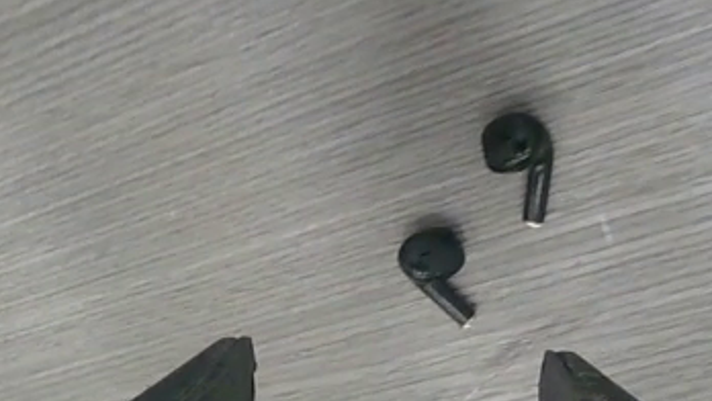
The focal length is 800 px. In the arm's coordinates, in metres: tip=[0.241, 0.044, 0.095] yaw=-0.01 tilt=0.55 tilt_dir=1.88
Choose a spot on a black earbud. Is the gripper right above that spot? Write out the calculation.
Black earbud: pixel (430, 258)
Where the gripper would land: (450, 243)
Error right in the picture ≈ -0.005 m
Error up in the picture ≈ -0.005 m
Picture right, in the arm's axes = (cos(yaw), sin(yaw)) = (cos(-0.01), sin(-0.01)) = (1.000, -0.010)
Picture up, in the arm's axes = (-sin(yaw), cos(yaw)) = (0.010, 1.000)
Move = error right × picture right + error up × picture up = -0.005 × (1.000, -0.010) + (-0.005) × (0.010, 1.000) = (-0.005, -0.005) m
Goal = tip + move = (0.241, 0.044) + (-0.005, -0.005) = (0.236, 0.039) m
Distance to move = √((-0.005)² + (-0.005)²) = 0.007 m
Lined up (within 0.02 m)? 0.007 < 0.02, so yes
